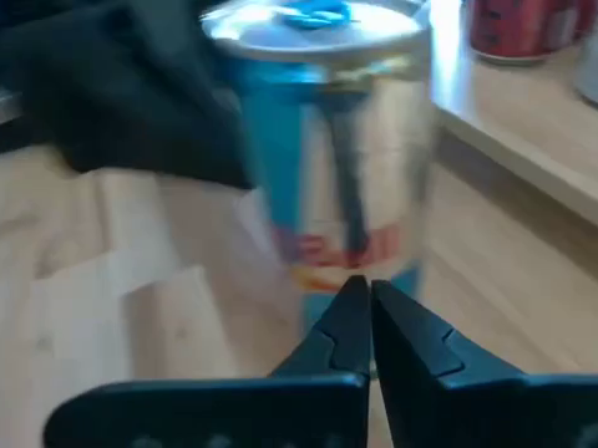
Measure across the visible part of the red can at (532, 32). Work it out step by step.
Real span ≈ 6.3 cm
Edges: (470, 32), (573, 32)
Span in the image = 573 - 470 = 103 px
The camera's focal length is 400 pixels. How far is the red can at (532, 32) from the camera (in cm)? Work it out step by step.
Depth = focal length × real span / span in the image = 400 × 6.3 / 103 = 24.5 cm
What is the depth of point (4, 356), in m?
0.193
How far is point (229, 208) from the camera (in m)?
0.258
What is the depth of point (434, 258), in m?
0.210
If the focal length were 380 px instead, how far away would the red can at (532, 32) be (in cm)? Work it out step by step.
Depth = focal length × real span / span in the image = 380 × 6.3 / 103 = 23.2 cm
